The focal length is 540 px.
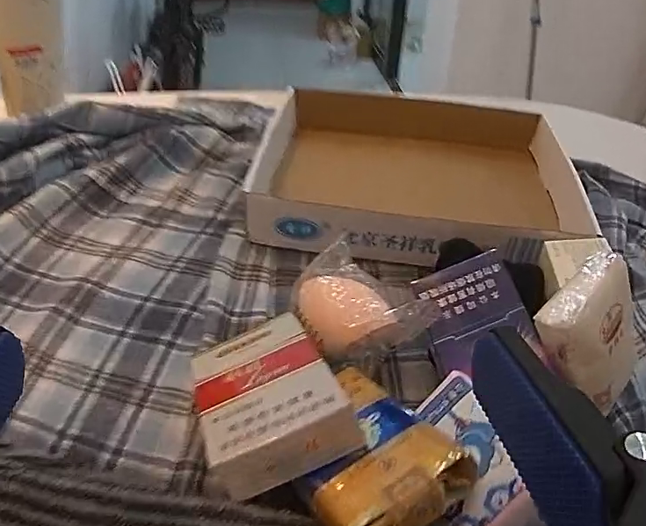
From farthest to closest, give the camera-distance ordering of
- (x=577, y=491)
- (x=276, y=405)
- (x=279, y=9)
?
1. (x=279, y=9)
2. (x=276, y=405)
3. (x=577, y=491)

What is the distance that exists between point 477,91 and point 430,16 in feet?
1.08

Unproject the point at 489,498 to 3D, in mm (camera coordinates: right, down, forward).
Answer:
(65, 91, 187)

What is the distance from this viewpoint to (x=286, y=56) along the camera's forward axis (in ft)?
9.38

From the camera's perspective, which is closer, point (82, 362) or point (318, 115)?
point (82, 362)

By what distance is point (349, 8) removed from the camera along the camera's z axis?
10.176 feet

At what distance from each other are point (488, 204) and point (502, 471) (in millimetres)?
260

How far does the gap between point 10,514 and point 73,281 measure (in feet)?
0.59

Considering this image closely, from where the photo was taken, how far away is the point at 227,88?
8.038 feet

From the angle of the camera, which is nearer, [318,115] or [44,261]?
[44,261]

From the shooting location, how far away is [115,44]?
2142 millimetres

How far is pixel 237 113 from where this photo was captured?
50.9 centimetres

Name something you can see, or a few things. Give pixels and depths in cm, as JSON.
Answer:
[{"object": "purple box", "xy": [470, 304], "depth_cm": 26.5}, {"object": "red-and-white box", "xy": [272, 405], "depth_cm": 20.1}, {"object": "gold foil pack", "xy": [389, 489], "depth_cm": 17.9}, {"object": "empty cardboard tray", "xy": [416, 177], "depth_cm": 43.8}, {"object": "tissue pack", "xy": [587, 326], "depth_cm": 22.7}, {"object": "tall paper cup", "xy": [19, 27], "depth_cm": 39.9}]

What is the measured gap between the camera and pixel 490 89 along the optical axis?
5.368ft

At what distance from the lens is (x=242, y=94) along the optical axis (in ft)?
1.85

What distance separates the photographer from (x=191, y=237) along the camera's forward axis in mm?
361

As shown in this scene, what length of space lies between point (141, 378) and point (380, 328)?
122 millimetres

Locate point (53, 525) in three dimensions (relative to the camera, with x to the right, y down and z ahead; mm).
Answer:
(-90, 98, 159)
